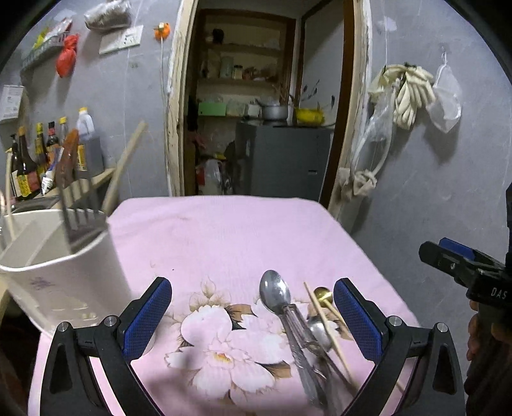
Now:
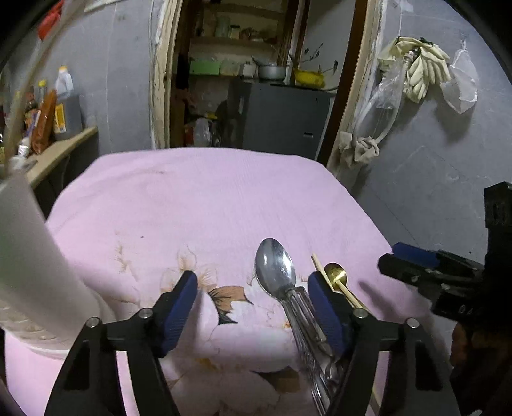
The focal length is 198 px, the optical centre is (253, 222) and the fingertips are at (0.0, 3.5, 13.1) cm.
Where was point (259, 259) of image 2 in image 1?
[262, 285]
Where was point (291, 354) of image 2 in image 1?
[285, 351]
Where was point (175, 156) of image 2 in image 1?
[193, 203]
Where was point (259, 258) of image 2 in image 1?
[262, 284]
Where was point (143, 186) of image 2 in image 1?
[170, 229]
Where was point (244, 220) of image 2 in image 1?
[251, 257]
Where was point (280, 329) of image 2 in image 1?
[277, 334]
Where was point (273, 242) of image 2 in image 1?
[272, 272]
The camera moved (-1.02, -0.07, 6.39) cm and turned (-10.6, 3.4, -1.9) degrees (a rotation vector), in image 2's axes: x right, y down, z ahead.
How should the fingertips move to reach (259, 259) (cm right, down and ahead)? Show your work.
Same point in image 1: (262, 285)
Lens distortion: too large to triangulate
Estimated depth: about 17.1 cm
Right of the camera = (x - centre x) * depth / focal length = (259 - 253) * 17.1 / 198 = 0.5 cm
Down from the camera = (y - centre y) * depth / focal length = (259 - 222) * 17.1 / 198 = 3.2 cm
Offset = (right, down, depth) - fingertips = (0.5, 3.2, 17.1) - (0.0, 3.5, 13.1) = (0.5, -0.3, 4.0) cm
Between the fingers? no
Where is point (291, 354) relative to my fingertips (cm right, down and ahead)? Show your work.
Same point in image 1: (285, 351)
Lens distortion: large, but it mostly cancels out here
Corrected for the turn = (285, 351) rotated by (10.6, -3.4, 1.9) degrees = (267, 304)
Shift in y = 304 - 354 = -50 px
Pixels from centre = 304 - 222 = 82 px
Depth = (focal length * move down - pixels from centre * move ahead) / shift = (198 * (-0.07) - 82 * 6.39) / (-50) = (-13.86 - 523.98) / (-50) = -537.84 / (-50) = 10.8 cm
Right of the camera: about 2.5 cm
Down from the camera: about 8.7 cm
Offset = (right, down, depth) - fingertips = (2.5, 8.7, 10.8) - (0.0, 3.5, 13.1) = (2.5, 5.2, -2.3) cm
Between the fingers? no
